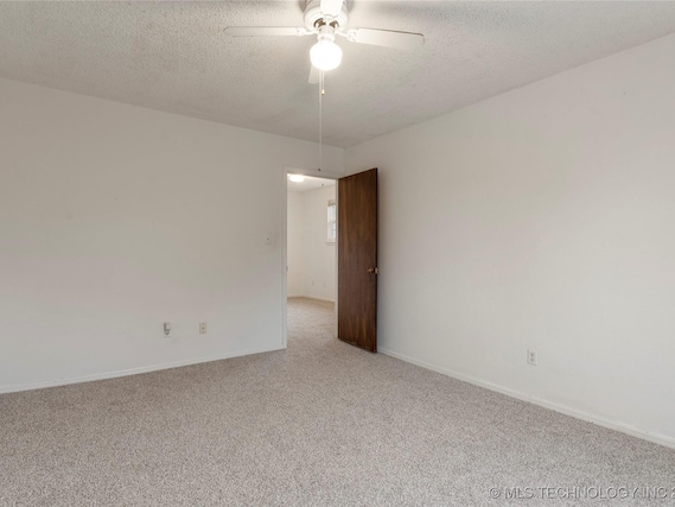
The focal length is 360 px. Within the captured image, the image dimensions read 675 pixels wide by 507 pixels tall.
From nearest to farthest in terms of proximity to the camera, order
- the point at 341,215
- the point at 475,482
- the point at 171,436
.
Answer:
the point at 475,482, the point at 171,436, the point at 341,215

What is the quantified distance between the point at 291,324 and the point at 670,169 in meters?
4.53

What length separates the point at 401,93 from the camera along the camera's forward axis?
305cm

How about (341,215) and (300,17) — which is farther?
(341,215)

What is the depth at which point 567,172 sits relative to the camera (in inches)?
105

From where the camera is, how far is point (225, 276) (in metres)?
3.86

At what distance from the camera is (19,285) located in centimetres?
284

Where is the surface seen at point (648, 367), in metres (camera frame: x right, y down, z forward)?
(1.94, 0.71, 2.33)

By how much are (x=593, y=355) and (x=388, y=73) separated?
97.2 inches

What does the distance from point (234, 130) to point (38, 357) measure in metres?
2.76

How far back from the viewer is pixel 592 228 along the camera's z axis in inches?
100

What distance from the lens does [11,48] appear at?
2.33 m

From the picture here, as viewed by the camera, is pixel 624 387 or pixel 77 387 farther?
pixel 77 387

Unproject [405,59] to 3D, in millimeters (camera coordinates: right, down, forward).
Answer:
(462, -1332, 2516)

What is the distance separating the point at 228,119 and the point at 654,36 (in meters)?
3.35

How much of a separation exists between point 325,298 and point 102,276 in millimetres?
5375

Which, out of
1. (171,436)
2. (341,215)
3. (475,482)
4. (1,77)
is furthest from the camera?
(341,215)

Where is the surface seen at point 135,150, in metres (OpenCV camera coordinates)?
(-1.89, -0.97, 3.33)

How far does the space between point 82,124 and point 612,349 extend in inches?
175

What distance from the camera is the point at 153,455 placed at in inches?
78.9

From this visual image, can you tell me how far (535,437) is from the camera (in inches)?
91.0

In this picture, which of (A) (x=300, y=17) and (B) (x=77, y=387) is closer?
(A) (x=300, y=17)

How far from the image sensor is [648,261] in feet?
7.60
